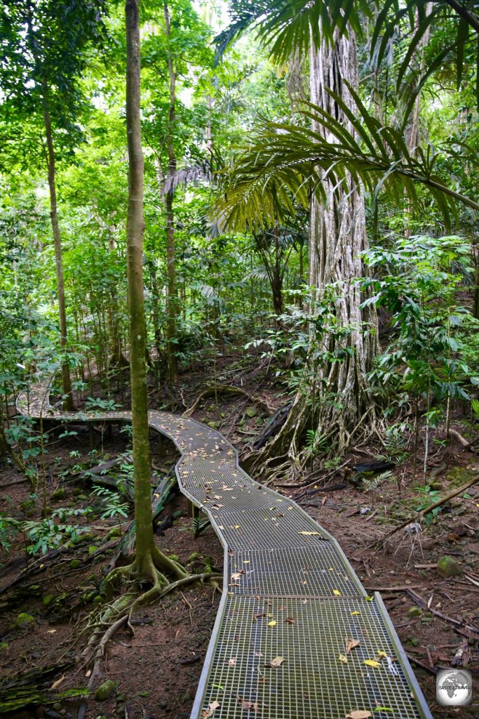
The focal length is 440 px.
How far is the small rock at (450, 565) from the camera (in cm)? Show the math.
Opposite edges: (436, 567), (460, 567)
Real span ≈ 15.3 cm
Span in the image = 460 - 436 = 24 px
Depth = focal length · real span / span in the image = 440 · 15.3 / 24 = 280.5 cm
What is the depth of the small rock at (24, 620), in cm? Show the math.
Opposite edges: (14, 620), (34, 620)
Real span ≈ 17.2 cm
Span in the image = 34 - 14 = 20 px
Depth = focal length · real span / span in the image = 440 · 17.2 / 20 = 378.4 cm
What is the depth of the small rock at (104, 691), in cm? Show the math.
Opposite edges: (96, 699), (113, 682)
Real span ≈ 13.3 cm
Span in the image = √((113 - 96)² + (699 - 682)²) = 24 px
Depth = focal length · real span / span in the image = 440 · 13.3 / 24 = 243.8 cm
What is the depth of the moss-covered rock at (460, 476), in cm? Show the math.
Opposite edges: (451, 485), (476, 470)
Real span ≈ 25.1 cm
Span in the image = √((476 - 451)² + (485 - 470)²) = 29 px
Depth = focal length · real span / span in the image = 440 · 25.1 / 29 = 380.8 cm
